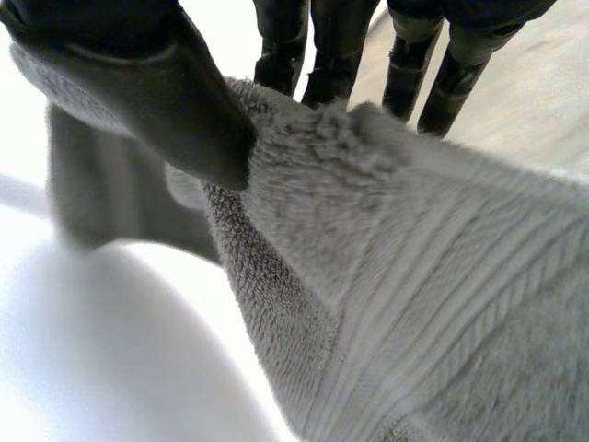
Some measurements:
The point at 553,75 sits 25.7 in from the camera.
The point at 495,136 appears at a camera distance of 26.6 in.
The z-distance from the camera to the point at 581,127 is 23.7 in.
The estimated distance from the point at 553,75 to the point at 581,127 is 4.7 in.
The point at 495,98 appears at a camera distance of 27.6 in.
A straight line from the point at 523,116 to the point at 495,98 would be 2.7 in long.
